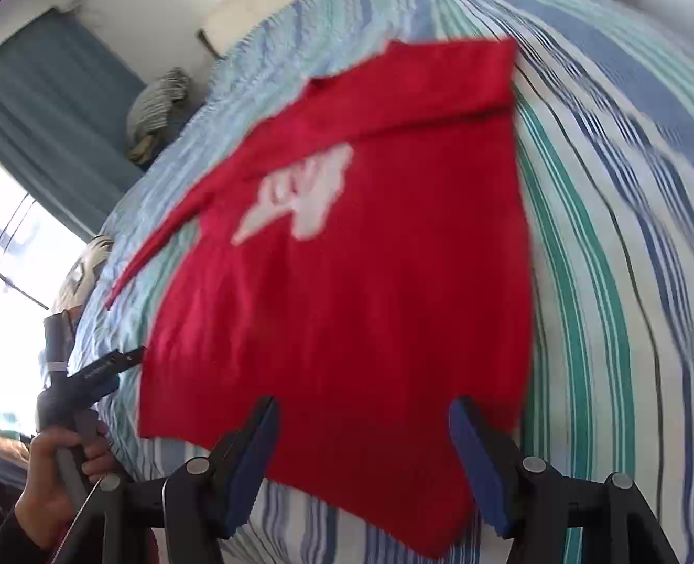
[request] Estimate the depth separation of the surface at (x=147, y=401) relative to the surface at (x=431, y=174).
[reply] 5.9 centimetres
[request] how far away is the surface at (x=485, y=427) from the camera in this shot
[reply] 8.2 centimetres
[request] Give me the depth of the surface at (x=191, y=117).
[reply] 203.3 centimetres
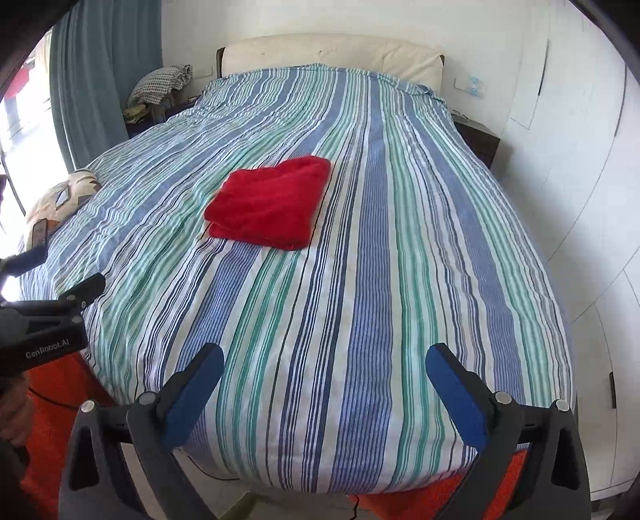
[request] how far away is the surface at (x=343, y=193) from the camera in this shot
[reply] 47.4 centimetres
[request] Give me the depth of the surface at (x=215, y=243).
[reply] 39.0 centimetres
